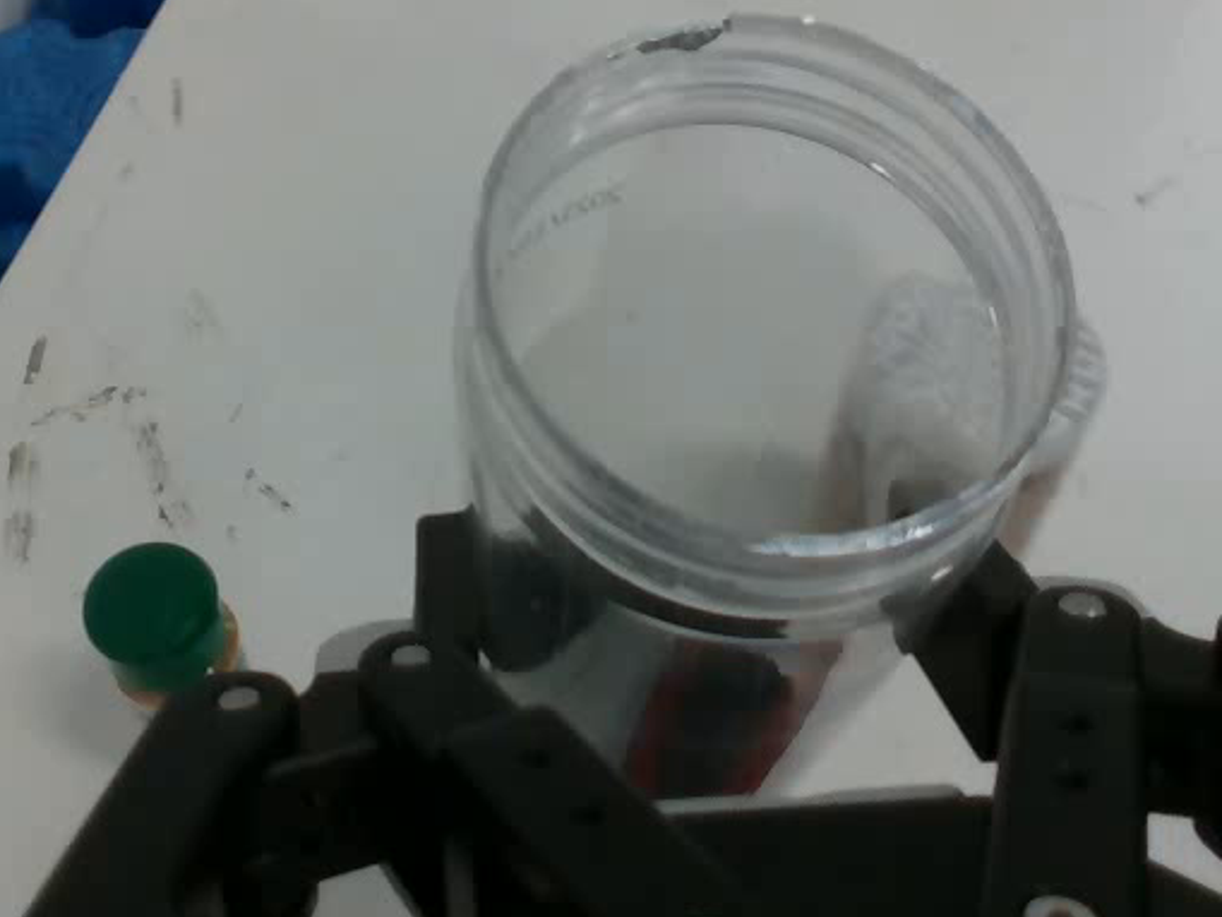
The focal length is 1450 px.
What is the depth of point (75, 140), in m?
0.729
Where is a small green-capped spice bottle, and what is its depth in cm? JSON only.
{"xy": [157, 620], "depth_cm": 38.8}
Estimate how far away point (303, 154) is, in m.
0.635
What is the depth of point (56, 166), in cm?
71.9
